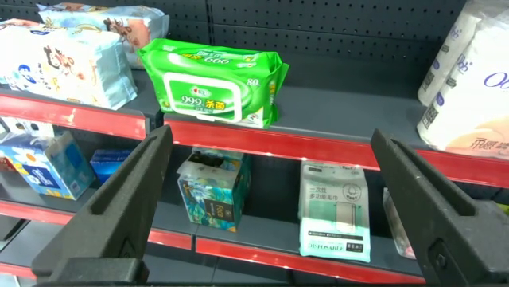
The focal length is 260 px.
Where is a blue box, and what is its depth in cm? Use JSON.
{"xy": [48, 163], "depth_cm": 64.6}
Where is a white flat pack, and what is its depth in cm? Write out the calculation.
Position in the image: (334, 210)
Edge pixels: (298, 212), (368, 212)
Size in the image = 368 − 298 = 70 px
True size ≈ 18.1 cm
Distance from the camera = focal length × true size ÷ size in the image = 260 × 18.1 ÷ 70 = 67.2 cm
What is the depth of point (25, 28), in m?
0.40
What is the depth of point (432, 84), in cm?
44.0
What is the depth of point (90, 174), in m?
0.78
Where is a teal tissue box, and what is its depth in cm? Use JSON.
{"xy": [211, 191], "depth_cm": 67.5}
